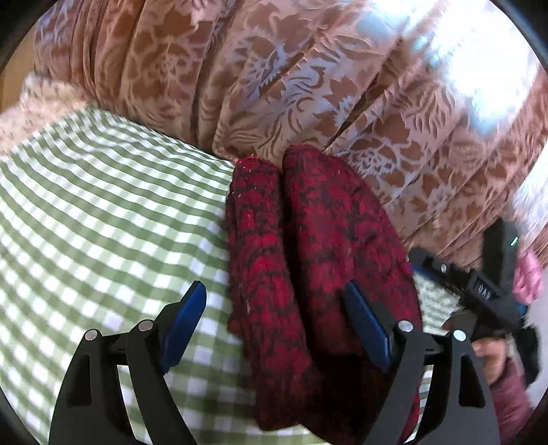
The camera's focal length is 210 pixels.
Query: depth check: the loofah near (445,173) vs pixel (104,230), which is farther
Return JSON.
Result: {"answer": null}
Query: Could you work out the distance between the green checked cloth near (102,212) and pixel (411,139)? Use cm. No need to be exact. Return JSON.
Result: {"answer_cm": 49}
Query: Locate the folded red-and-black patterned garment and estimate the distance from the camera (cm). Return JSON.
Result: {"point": [308, 246], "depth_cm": 12}
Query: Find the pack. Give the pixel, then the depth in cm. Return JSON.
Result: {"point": null, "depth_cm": null}
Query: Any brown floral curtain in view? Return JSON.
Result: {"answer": true}
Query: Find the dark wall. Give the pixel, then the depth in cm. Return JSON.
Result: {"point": null, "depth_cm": null}
